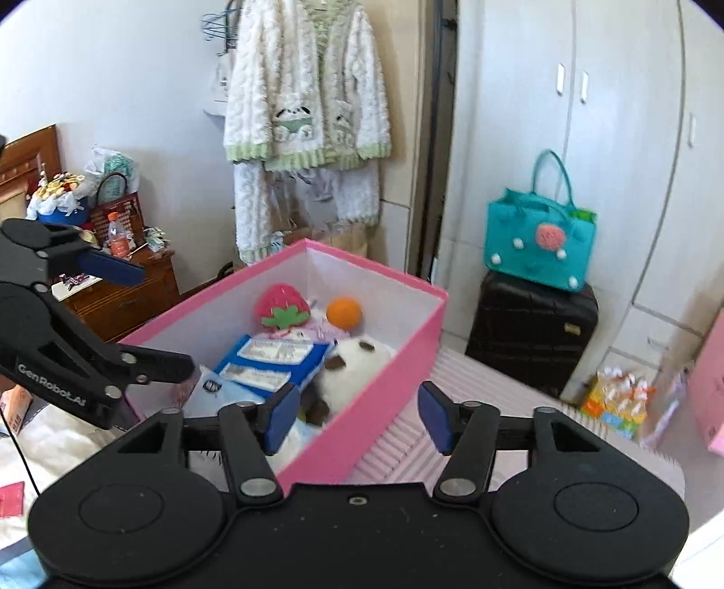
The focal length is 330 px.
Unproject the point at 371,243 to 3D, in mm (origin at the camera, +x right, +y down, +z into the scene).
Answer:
(64, -308, 1450)

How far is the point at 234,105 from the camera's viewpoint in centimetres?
75.3

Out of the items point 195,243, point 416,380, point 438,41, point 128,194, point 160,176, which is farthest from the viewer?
point 195,243

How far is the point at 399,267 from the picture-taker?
143.7 centimetres

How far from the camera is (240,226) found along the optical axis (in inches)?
39.75

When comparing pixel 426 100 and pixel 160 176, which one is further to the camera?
pixel 160 176

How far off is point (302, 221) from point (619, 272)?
4.573 feet

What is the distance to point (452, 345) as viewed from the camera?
1.329 meters

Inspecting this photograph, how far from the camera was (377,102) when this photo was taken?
38.04 inches

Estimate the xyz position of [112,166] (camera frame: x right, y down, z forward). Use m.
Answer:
(-0.893, -0.545, 0.909)

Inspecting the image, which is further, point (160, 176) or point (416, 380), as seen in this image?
point (160, 176)

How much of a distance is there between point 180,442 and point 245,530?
0.122 feet

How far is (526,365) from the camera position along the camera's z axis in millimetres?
913

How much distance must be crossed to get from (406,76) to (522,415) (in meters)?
1.153

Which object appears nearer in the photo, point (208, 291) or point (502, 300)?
point (208, 291)

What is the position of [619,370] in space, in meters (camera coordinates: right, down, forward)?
(0.949, 0.200, 0.937)

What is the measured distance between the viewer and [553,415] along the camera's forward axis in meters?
0.082

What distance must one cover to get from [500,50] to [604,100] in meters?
0.333

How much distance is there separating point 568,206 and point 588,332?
1.205ft

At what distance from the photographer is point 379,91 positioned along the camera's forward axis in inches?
37.40

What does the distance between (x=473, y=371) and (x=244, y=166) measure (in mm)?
861

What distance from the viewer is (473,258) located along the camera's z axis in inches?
43.34

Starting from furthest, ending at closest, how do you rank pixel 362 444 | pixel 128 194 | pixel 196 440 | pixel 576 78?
pixel 128 194
pixel 576 78
pixel 362 444
pixel 196 440
